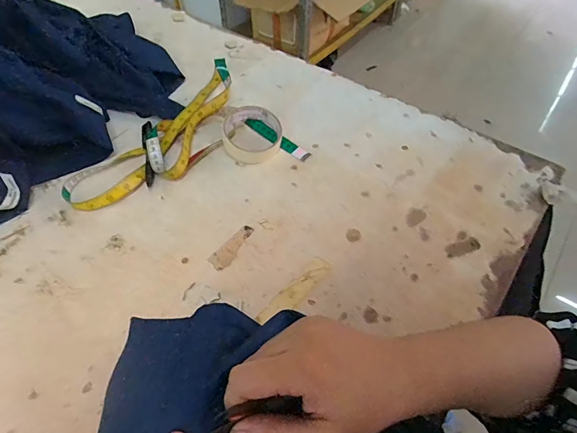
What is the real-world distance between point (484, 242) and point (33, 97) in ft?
1.975

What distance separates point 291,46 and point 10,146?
144.4cm

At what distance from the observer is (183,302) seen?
15.76 inches

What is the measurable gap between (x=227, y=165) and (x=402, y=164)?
244 millimetres

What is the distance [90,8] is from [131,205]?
63.1cm

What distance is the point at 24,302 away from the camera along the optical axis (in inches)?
15.88

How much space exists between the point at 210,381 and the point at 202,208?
0.280 meters

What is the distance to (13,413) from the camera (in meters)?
0.339

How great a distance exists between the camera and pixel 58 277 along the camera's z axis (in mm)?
420

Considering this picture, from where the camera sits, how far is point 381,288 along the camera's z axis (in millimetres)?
409

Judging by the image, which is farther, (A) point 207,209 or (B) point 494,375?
(A) point 207,209

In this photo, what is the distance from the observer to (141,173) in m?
0.501

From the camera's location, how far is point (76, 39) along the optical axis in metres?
0.607

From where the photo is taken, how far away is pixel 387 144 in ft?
1.772

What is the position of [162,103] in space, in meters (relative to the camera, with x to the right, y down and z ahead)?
(-0.203, -0.182, 0.603)

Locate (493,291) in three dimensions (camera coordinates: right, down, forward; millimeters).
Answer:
(218, 80, 397)

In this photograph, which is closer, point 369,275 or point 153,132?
point 369,275

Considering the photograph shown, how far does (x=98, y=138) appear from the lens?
20.80 inches

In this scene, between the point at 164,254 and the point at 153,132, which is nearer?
the point at 164,254

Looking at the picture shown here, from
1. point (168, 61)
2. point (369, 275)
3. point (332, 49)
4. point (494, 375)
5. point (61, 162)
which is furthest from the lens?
point (332, 49)

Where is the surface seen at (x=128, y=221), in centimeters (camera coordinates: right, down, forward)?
(-19.9, 0.6, 46.3)

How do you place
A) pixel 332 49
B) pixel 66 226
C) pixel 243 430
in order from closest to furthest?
pixel 243 430
pixel 66 226
pixel 332 49

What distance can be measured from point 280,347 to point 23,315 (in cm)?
32.7
